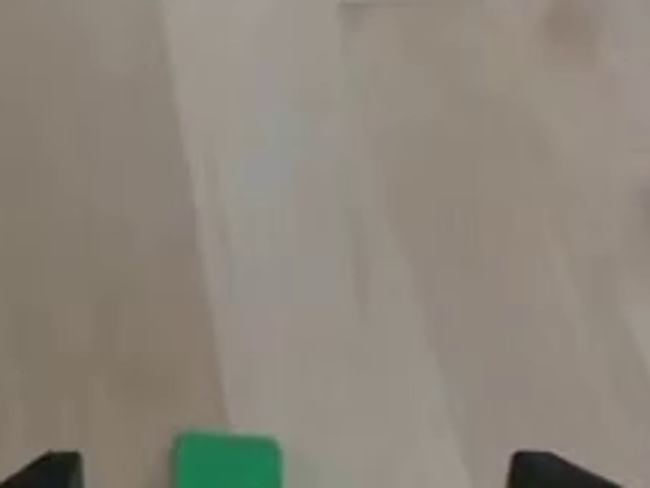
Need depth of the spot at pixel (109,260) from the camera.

Depth: 8.4 inches.

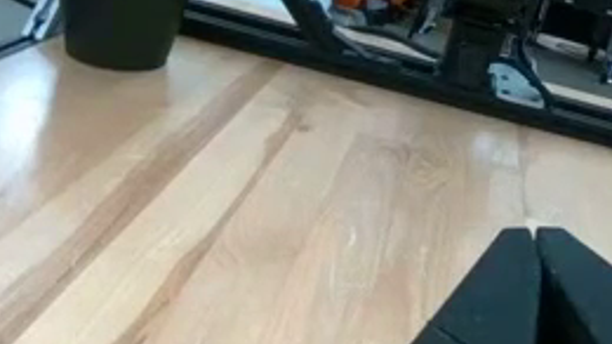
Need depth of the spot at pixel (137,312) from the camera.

Depth: 15.1 inches.

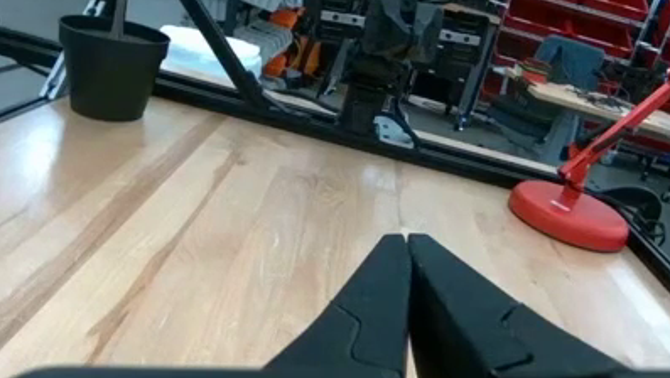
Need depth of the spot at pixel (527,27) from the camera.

Depth: 161.6 inches.

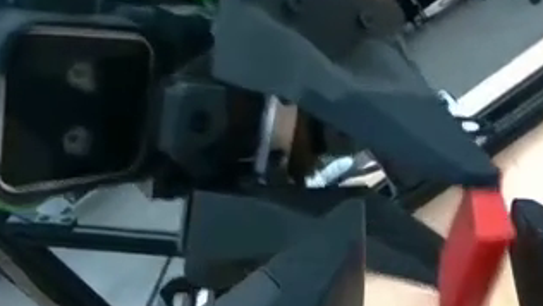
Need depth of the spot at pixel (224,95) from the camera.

Depth: 6.6 inches.

